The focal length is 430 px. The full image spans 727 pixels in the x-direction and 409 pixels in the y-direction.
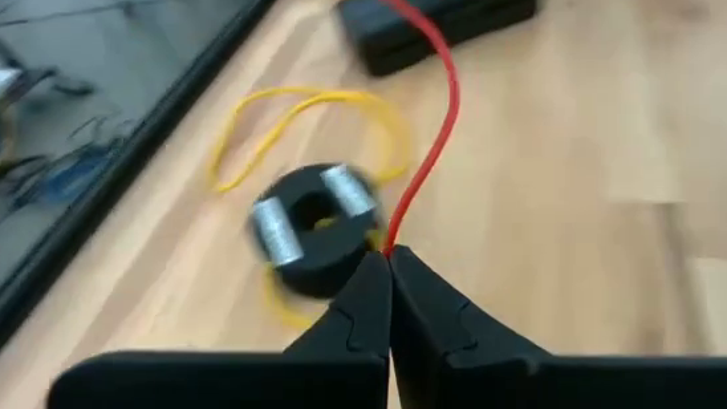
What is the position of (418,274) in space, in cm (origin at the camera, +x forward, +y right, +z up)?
(8.7, 1.1, -1.4)

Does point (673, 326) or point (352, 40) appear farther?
point (352, 40)

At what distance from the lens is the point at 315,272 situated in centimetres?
20.2

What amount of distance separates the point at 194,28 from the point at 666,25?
260.5cm

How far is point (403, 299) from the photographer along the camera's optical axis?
7.9 centimetres

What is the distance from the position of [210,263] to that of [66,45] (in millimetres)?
3311

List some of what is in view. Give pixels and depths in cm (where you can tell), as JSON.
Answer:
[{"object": "black box", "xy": [438, 7], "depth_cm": 32.3}, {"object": "thin red cord", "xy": [427, 166]}, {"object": "black spool", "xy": [308, 225], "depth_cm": 22.6}, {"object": "yellow cord", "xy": [307, 100]}]

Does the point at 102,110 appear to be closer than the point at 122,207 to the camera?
No

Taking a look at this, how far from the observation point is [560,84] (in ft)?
0.951

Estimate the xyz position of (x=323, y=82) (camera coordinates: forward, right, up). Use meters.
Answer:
(0.360, -0.034, 0.103)

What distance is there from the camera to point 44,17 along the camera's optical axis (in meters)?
3.246

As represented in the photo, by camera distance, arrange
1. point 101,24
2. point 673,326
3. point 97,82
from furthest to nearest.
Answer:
point 101,24
point 97,82
point 673,326

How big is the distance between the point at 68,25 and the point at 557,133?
12.491 ft

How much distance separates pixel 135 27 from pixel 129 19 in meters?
0.224

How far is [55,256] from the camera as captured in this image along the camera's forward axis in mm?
279

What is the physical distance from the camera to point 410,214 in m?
0.248

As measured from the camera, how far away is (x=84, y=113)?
207.3 centimetres

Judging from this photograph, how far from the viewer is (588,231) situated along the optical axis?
0.215 meters
